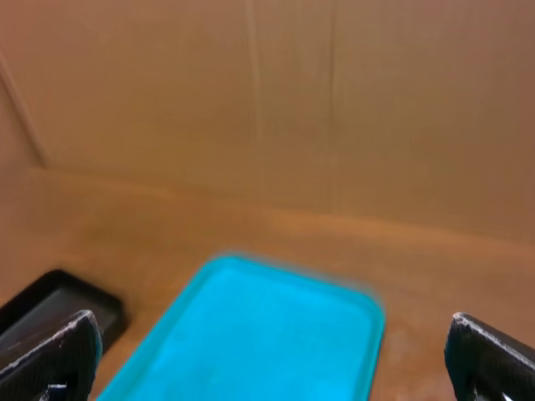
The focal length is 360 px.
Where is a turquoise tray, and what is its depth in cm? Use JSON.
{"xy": [265, 334], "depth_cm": 50.8}
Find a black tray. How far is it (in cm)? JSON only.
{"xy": [59, 294], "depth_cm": 60.4}
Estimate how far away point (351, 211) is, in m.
0.72
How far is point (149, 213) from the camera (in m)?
0.79
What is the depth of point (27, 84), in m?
0.87
